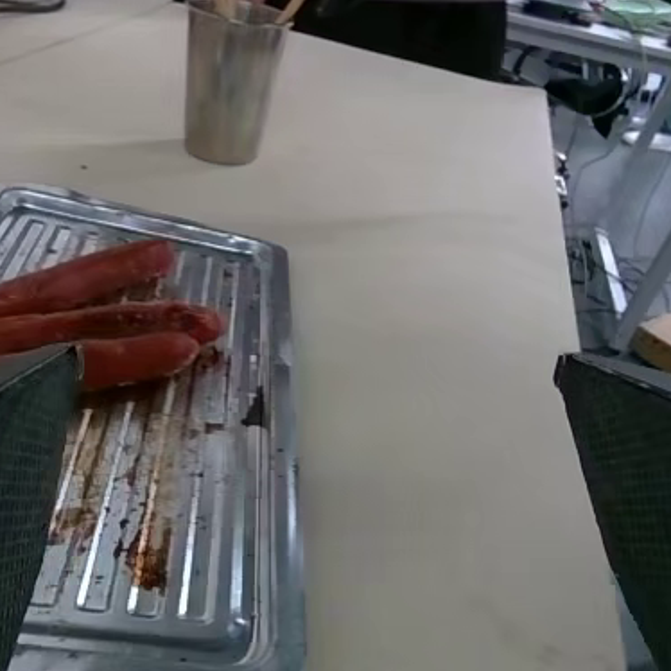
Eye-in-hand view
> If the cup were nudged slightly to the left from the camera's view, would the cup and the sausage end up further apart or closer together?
closer together
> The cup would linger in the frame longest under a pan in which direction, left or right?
left
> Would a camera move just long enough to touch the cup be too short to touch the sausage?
no
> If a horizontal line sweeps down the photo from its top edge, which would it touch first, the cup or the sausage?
the cup
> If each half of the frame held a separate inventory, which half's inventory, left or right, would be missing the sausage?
right
